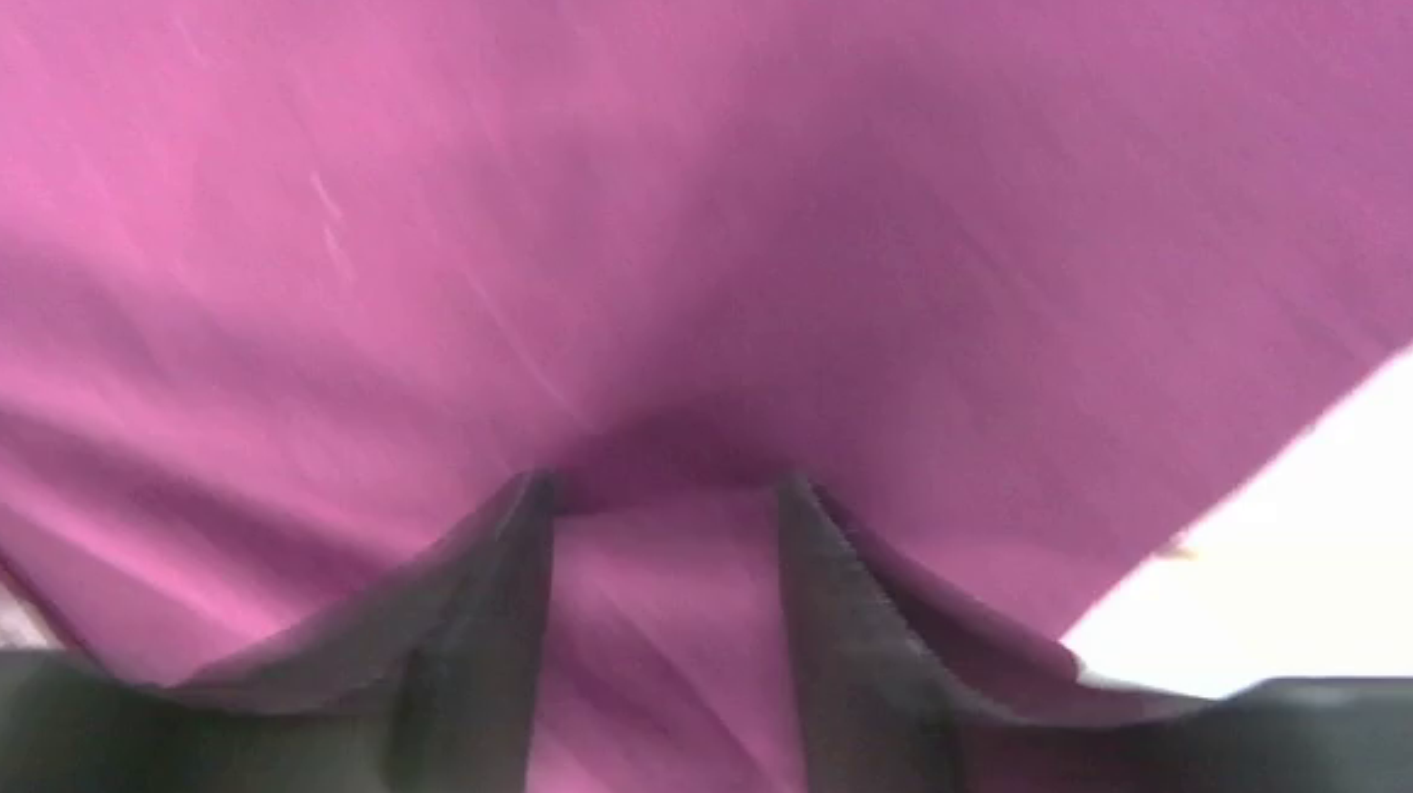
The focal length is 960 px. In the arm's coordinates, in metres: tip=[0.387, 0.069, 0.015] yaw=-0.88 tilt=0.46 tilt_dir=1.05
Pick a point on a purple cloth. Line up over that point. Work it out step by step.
Purple cloth: pixel (367, 147)
Going straight down, the gripper lands at: (664, 489)
Error right in the picture ≈ -0.041 m
Error up in the picture ≈ 0.052 m
Picture right, in the arm's axes = (cos(yaw), sin(yaw)) = (cos(-0.88), sin(-0.88)) = (0.637, -0.771)
Picture up, in the arm's axes = (-sin(yaw), cos(yaw)) = (0.771, 0.637)
Move = error right · picture right + error up · picture up = -0.041 · (0.637, -0.771) + 0.052 · (0.771, 0.637) = (0.014, 0.065) m
New position = tip + move = (0.387, 0.069) + (0.014, 0.065) = (0.401, 0.134) m
Length of the move = √(0.014² + 0.065²) = 0.066 m
Lined up before moving (within 0.02 m)? 0.066 ≥ 0.02, so no
